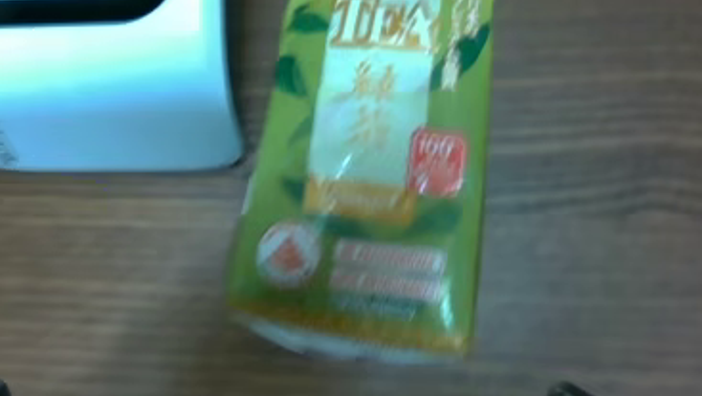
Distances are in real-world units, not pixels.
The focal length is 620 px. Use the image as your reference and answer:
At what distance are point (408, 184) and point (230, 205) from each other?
6.9cm

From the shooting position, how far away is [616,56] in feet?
0.664

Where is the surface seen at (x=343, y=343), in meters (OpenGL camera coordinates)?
(-0.002, -0.033, -0.144)

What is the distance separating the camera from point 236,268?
5.78 inches

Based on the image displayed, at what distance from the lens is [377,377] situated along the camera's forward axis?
0.186 meters

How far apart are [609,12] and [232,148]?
12.6 centimetres

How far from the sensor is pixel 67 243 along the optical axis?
18.9 cm

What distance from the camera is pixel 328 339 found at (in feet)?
0.474

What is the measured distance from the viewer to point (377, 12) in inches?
6.15

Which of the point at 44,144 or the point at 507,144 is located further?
the point at 507,144

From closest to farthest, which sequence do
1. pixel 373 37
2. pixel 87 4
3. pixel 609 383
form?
pixel 87 4 < pixel 373 37 < pixel 609 383

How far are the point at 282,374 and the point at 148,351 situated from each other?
4.2cm

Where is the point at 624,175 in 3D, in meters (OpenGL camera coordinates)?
(0.081, 0.007, -0.197)

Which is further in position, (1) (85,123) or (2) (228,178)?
(2) (228,178)

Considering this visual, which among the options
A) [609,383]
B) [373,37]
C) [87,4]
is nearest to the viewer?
[87,4]

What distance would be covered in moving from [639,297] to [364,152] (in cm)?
9.9

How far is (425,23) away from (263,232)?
6.5 centimetres

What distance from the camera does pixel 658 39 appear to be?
0.204 metres

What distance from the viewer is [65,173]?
19.2 centimetres

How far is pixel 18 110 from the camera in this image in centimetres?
14.2

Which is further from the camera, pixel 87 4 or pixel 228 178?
pixel 228 178

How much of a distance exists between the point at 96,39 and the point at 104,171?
6.8 centimetres

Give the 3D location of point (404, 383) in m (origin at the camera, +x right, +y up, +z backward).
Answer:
(0.015, -0.054, -0.186)
